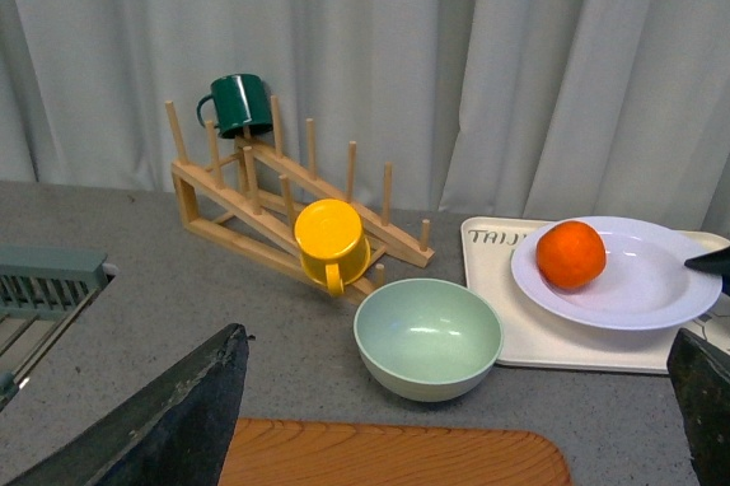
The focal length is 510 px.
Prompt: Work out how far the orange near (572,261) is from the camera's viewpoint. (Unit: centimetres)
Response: 55.7 centimetres.

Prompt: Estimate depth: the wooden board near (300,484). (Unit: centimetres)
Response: 37.4 centimetres.

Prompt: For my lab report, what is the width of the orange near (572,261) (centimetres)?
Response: 7.6 centimetres.

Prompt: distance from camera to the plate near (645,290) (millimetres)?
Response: 617 millimetres.

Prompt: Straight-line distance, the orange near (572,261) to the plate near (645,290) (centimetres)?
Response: 13.0 centimetres.

